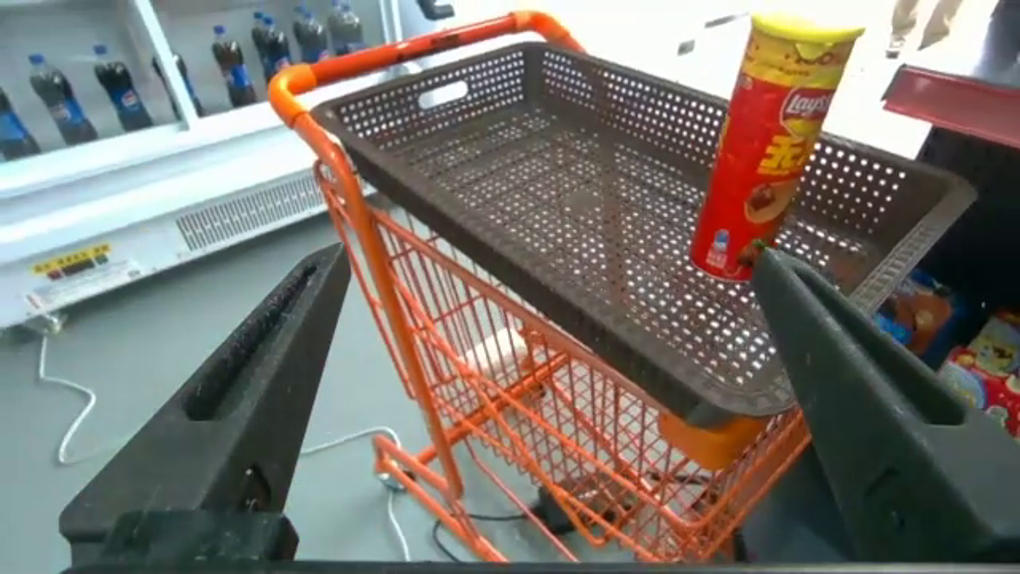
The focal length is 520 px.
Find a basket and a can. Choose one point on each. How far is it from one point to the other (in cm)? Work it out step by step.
Basket: at (462, 88), depth ~ 66.2 cm
Can: at (772, 144), depth ~ 36.0 cm
Difference in the image plane ~ 28.8 cm
Depth difference = 66.2 - 36.0 = 30.2 cm
Total distance = sqrt(difference in the image plane**2 + depth difference**2) = sqrt(28.8**2 + 30.2**2) = 41.7 cm
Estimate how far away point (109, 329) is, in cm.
138.7
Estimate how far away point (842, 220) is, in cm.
49.3
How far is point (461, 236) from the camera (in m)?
0.414
